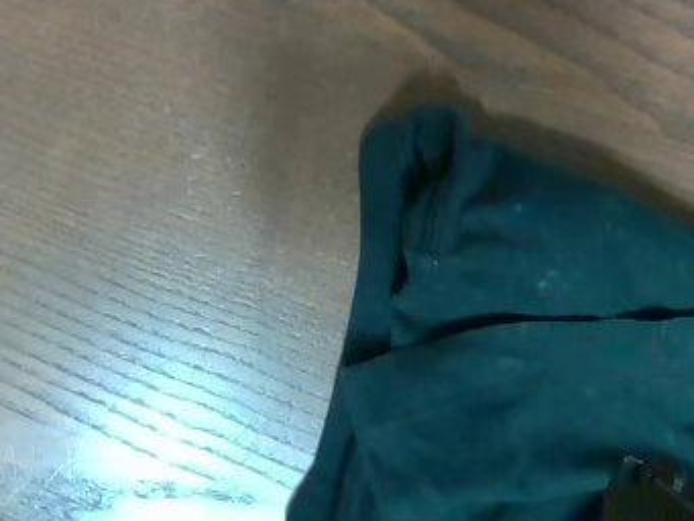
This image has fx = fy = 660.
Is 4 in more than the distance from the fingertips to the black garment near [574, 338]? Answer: nope
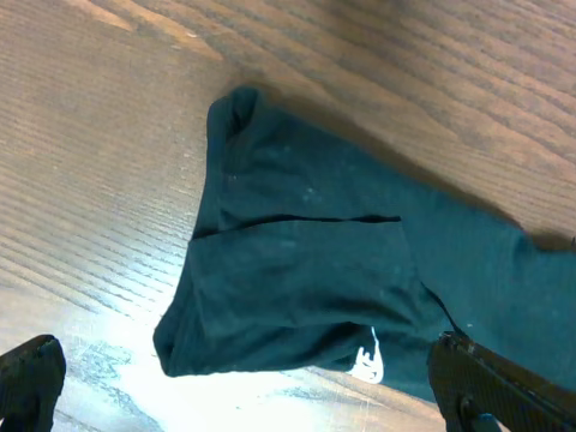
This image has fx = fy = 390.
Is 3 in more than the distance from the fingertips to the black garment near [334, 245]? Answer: nope
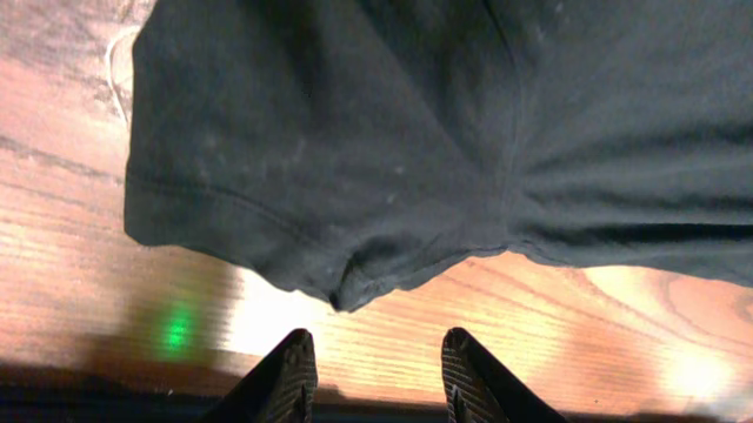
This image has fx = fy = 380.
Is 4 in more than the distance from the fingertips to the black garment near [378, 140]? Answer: yep
